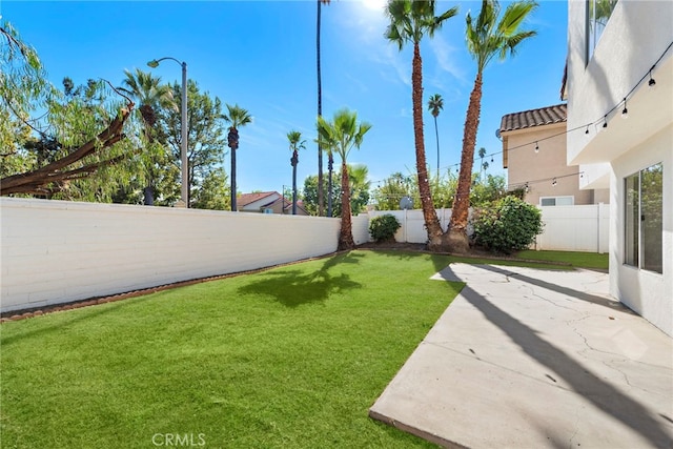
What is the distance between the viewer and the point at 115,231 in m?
5.41

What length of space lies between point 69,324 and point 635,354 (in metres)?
6.95

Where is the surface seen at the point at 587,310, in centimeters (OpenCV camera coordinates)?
(417, 143, 462)

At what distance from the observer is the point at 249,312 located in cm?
428

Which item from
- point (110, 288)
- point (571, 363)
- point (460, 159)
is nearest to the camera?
point (571, 363)

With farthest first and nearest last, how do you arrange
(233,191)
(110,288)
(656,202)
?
(233,191) > (110,288) > (656,202)

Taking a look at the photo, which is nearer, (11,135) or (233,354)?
(233,354)

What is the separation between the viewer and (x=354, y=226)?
14.7 m

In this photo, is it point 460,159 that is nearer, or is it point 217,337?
point 217,337

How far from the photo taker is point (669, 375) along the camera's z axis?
104 inches

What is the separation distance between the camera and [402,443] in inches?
70.9

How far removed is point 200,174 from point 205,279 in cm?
1633

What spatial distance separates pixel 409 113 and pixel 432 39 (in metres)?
2.89

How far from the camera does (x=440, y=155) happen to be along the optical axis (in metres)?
39.3

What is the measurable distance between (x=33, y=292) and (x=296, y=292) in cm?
417

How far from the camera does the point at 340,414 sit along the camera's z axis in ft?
6.71

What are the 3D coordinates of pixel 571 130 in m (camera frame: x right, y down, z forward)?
(4.90, -1.95, 5.79)

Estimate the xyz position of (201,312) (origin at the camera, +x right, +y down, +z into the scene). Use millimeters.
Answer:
(-2063, 1348, 4238)

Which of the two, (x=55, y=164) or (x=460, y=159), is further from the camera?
(x=460, y=159)

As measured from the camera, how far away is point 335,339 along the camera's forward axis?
3.34m

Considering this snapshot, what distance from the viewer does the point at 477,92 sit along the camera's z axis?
421 inches

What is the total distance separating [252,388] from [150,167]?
5.70m

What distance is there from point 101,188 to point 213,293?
3.22m
